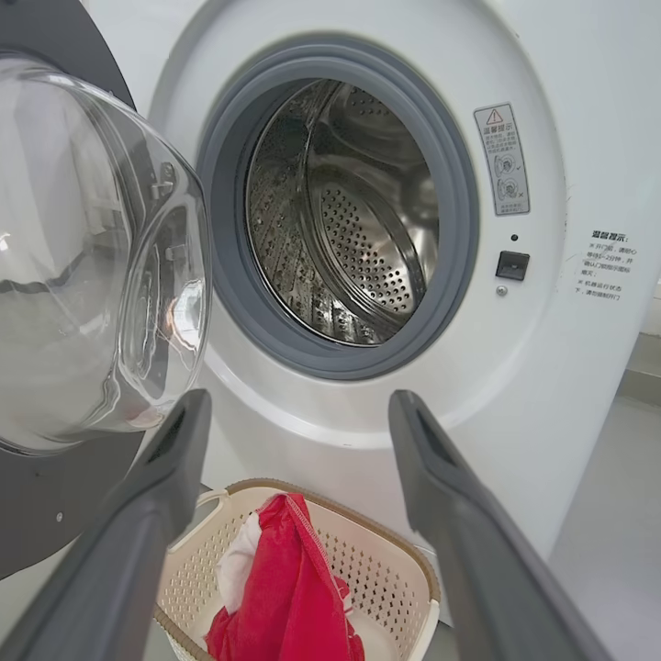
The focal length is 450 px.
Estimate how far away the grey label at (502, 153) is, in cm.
33.1
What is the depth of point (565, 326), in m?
0.338
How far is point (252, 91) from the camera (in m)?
0.438
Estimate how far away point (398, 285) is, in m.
0.771
